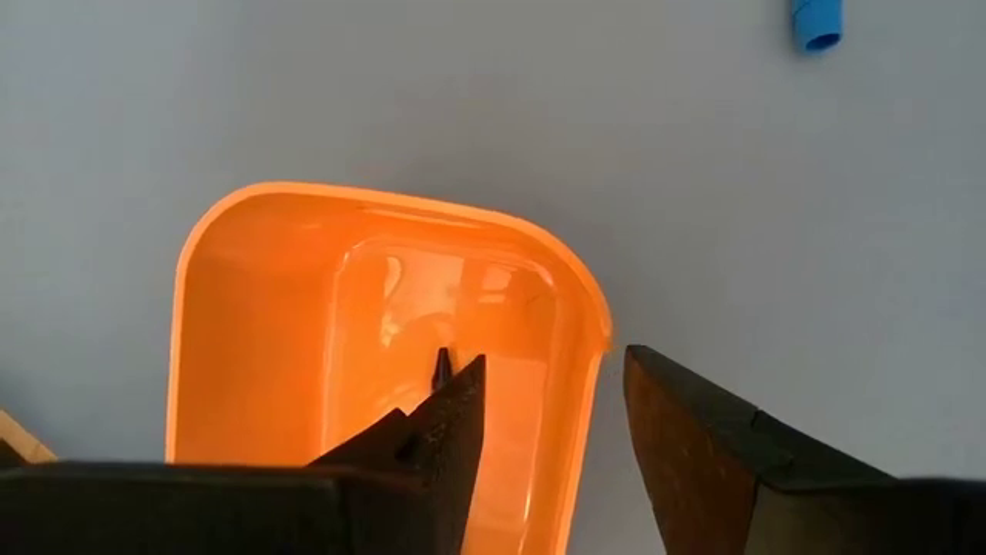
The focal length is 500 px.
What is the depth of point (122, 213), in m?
0.194
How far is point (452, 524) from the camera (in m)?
0.071
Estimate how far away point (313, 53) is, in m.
0.170
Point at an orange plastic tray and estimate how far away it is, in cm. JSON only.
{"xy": [344, 278], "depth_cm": 17.0}
